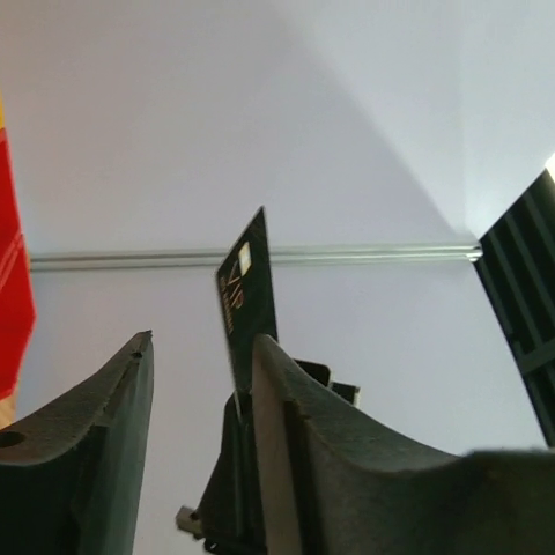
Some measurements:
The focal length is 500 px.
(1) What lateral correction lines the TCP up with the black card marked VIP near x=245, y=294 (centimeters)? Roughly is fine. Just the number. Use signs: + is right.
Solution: +2
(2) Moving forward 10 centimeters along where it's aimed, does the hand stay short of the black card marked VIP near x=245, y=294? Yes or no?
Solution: No.
